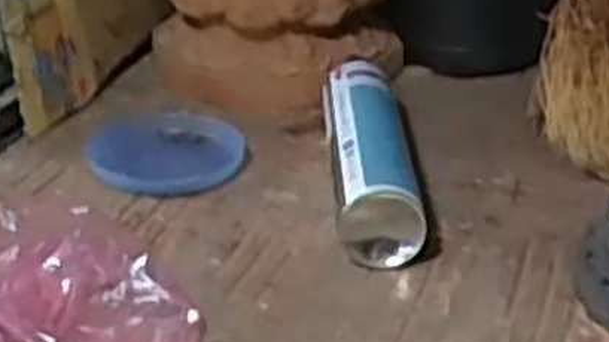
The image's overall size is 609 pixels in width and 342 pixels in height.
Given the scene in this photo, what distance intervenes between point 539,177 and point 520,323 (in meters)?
0.21

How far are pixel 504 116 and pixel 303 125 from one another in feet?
0.62

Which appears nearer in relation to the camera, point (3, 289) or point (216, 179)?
point (3, 289)

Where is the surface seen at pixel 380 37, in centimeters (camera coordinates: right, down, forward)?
(7.3, -12.8, 107.3)

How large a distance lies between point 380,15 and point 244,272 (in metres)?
0.39

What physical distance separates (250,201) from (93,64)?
0.795 feet

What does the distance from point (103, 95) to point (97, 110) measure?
3.3 centimetres

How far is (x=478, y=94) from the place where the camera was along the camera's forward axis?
3.551ft

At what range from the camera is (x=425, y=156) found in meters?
0.94

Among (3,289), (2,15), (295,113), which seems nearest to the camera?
(3,289)

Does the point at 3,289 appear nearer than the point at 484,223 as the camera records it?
Yes

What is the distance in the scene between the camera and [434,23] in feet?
3.58

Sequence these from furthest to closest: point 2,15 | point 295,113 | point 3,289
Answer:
point 295,113 → point 2,15 → point 3,289

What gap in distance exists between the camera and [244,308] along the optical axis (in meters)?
0.77

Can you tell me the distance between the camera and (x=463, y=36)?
1.09m

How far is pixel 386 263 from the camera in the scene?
2.656 feet

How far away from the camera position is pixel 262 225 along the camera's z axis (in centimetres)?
84.8

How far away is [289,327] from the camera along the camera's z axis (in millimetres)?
743

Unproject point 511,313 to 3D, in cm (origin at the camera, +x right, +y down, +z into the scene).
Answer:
(14.3, 9.8, 77.4)

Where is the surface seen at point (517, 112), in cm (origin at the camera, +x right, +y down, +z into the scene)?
(19.9, -5.5, 104.6)

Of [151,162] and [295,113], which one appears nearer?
[151,162]

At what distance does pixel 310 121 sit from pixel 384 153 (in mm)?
195

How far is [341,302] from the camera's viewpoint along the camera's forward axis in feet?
2.52
